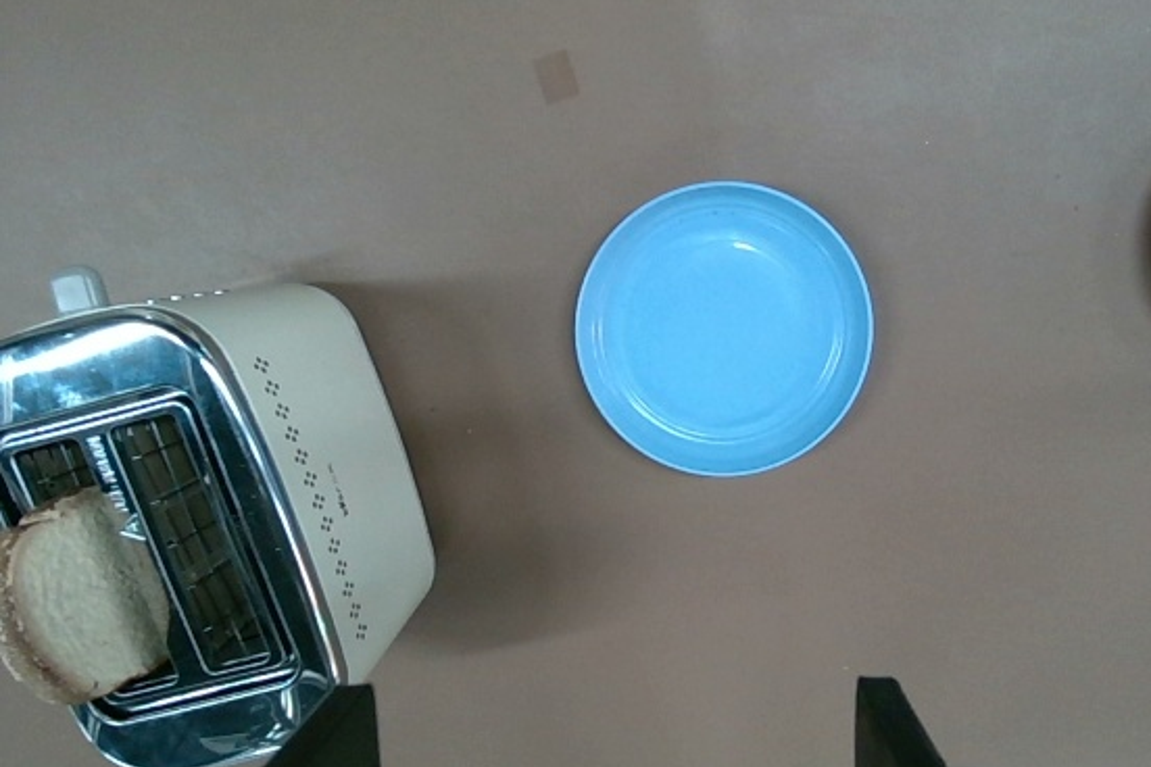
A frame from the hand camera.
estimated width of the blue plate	20 cm
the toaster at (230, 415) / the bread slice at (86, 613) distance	12 cm
